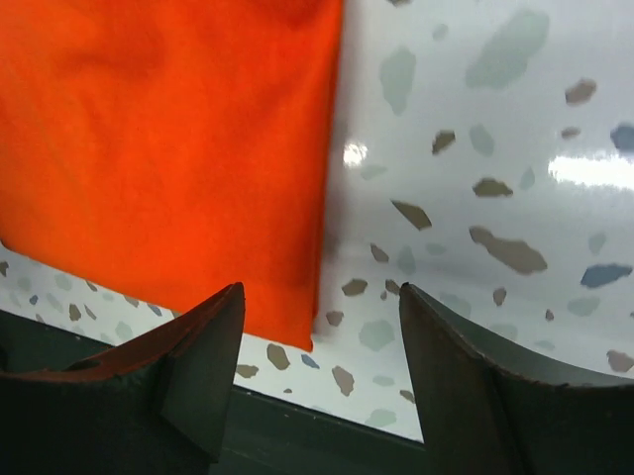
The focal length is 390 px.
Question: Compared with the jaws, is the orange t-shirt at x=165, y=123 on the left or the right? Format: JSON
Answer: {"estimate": "left"}

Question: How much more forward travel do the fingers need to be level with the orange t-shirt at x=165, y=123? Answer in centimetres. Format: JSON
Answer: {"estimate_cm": 6.5}

